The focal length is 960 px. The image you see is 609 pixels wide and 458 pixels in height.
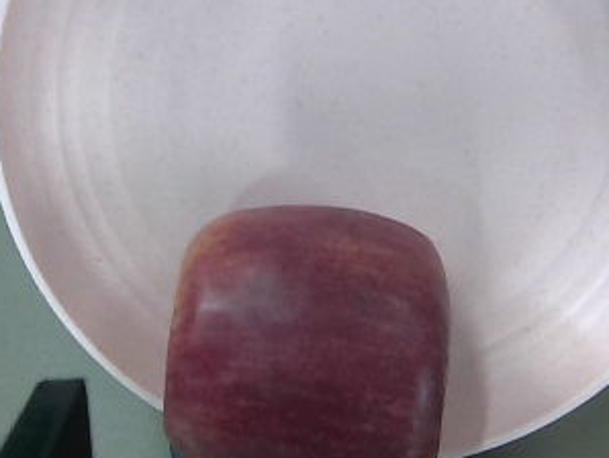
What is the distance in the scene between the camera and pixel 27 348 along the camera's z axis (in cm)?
28.6

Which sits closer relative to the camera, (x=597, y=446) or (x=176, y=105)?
(x=176, y=105)

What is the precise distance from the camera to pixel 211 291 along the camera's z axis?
0.687 feet

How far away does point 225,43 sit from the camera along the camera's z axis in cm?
25.2

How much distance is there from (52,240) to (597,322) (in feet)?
0.49

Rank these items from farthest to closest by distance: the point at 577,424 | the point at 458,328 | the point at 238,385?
the point at 577,424
the point at 458,328
the point at 238,385

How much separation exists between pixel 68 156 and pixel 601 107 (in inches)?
5.63

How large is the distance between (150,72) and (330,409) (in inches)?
4.07

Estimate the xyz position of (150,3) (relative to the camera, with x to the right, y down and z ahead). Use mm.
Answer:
(-40, -59, 246)

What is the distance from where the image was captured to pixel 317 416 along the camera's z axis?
0.21 m

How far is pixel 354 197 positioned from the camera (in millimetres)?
264

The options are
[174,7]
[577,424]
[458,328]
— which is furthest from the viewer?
[577,424]

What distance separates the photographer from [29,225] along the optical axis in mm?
247

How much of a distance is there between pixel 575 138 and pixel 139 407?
0.15m

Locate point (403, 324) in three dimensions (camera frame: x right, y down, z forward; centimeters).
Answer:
(2.1, 2.0, 20.5)

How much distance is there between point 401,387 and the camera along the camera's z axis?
0.21m

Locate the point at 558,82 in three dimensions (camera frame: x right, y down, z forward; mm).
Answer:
(68, -39, 253)

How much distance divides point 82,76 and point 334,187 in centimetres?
7.4

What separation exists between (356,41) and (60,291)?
4.01 inches

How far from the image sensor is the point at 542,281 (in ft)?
0.88

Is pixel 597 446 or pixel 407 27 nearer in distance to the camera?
pixel 407 27

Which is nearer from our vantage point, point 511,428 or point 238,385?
point 238,385

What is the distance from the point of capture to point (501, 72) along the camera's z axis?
0.25 metres
